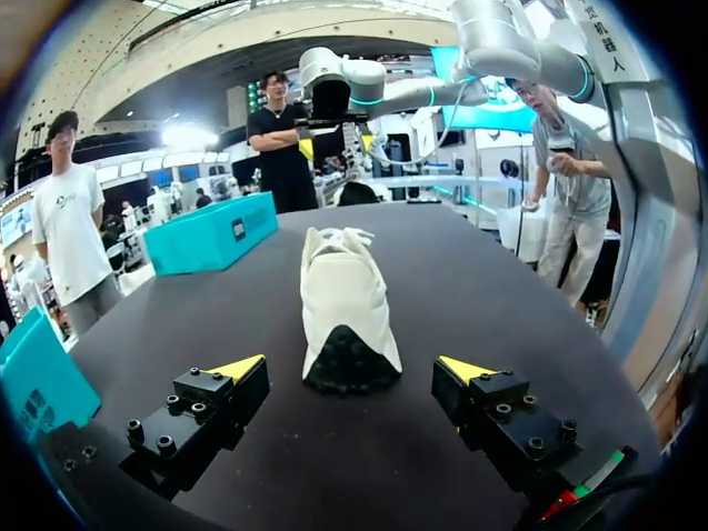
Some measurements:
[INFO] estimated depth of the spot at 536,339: 202mm.
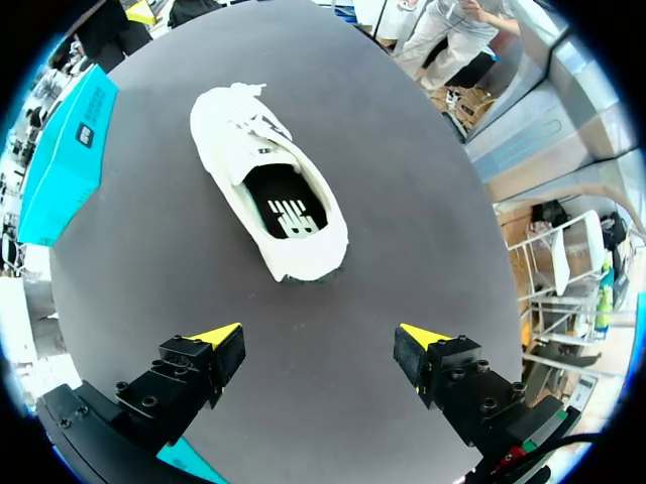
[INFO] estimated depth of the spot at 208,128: 167mm.
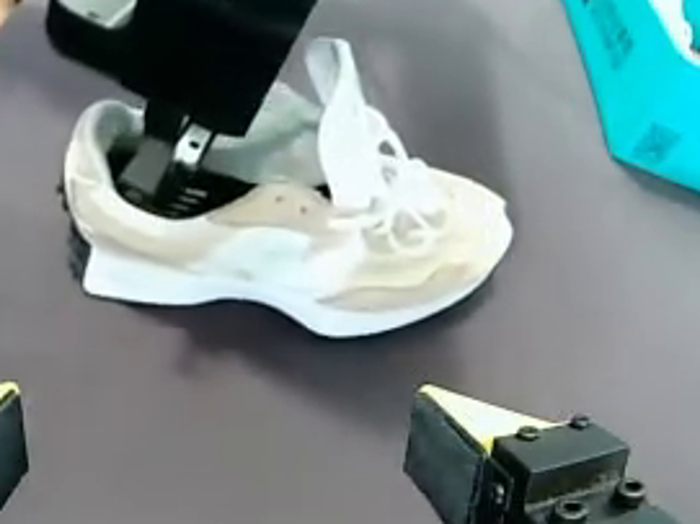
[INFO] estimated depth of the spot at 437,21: 575mm.
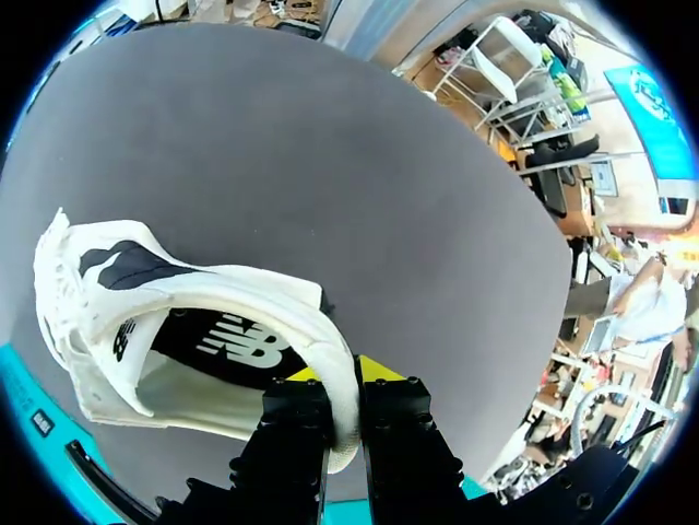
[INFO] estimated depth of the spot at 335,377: 82mm.
